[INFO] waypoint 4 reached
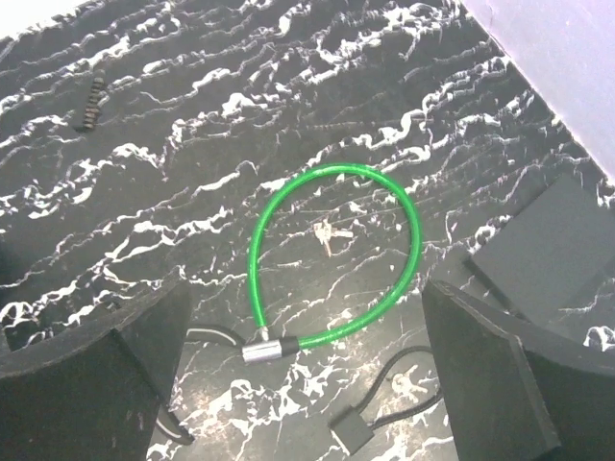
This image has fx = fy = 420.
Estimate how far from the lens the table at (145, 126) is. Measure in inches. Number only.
18.4
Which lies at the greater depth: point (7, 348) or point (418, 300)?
point (7, 348)
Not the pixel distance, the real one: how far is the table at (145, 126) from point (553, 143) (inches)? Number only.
16.5
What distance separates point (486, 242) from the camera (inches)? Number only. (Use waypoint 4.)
14.8
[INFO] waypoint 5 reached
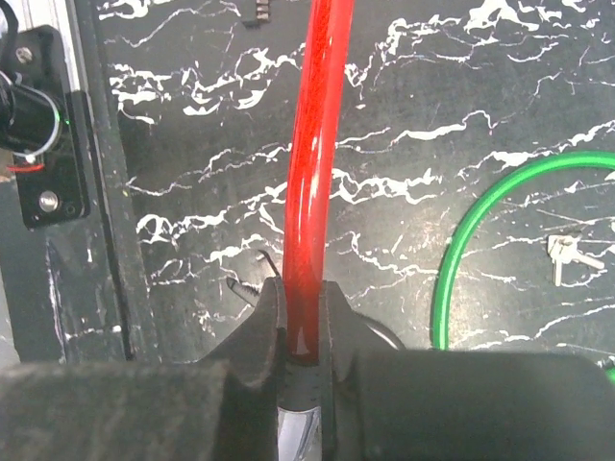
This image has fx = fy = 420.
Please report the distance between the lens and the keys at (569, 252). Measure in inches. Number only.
13.0
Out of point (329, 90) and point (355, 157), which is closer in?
point (329, 90)
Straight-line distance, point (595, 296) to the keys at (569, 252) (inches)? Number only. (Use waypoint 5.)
1.7
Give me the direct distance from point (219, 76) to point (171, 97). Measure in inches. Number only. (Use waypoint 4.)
2.3
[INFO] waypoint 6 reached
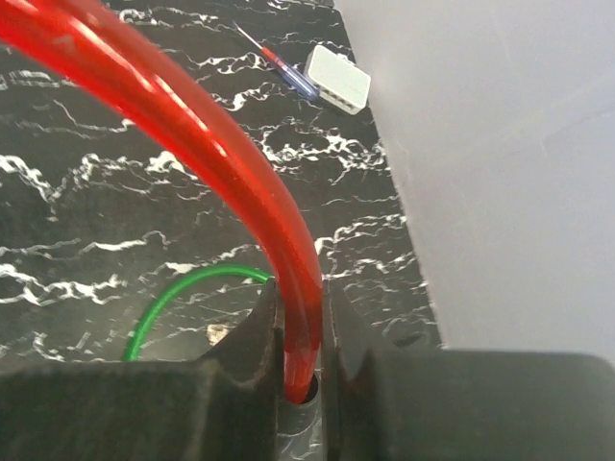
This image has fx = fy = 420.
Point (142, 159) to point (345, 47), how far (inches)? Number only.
15.8
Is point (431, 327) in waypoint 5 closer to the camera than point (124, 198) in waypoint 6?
yes
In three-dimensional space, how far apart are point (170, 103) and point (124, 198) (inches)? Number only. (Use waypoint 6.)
16.4
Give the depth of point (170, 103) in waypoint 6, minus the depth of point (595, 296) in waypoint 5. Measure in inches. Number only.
-10.0
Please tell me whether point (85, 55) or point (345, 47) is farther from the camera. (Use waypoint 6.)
point (345, 47)
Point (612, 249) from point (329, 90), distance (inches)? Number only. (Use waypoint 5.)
12.7
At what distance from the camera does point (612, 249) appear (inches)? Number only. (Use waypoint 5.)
13.0
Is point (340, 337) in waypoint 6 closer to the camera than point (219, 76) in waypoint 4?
yes
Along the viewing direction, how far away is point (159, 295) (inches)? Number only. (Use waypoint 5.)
15.6
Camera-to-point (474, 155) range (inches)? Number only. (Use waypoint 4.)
15.4
